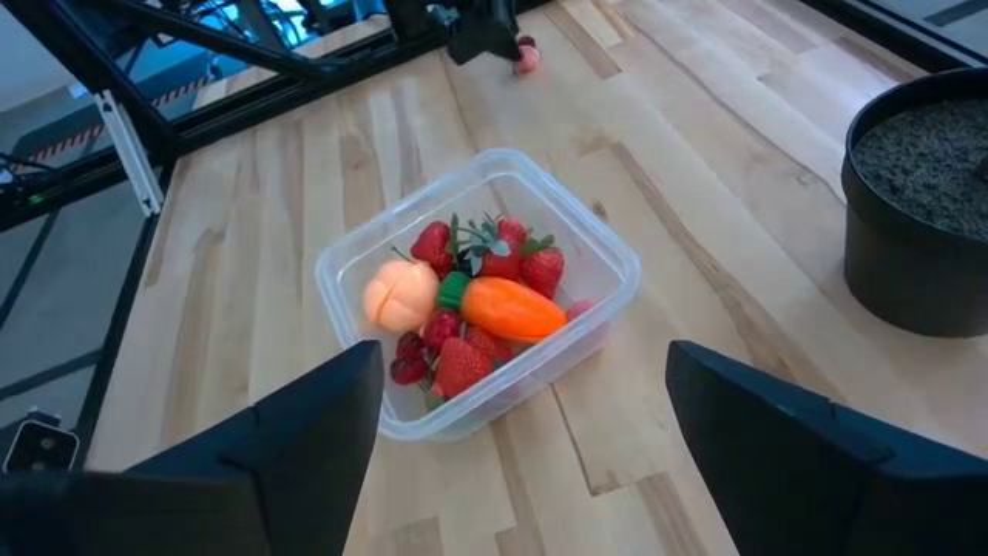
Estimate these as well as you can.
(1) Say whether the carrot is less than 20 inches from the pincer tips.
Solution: Yes
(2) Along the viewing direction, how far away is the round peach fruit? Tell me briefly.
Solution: Looks like 13.5 inches.
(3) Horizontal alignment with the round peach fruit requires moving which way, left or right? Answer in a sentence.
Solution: The answer is left.
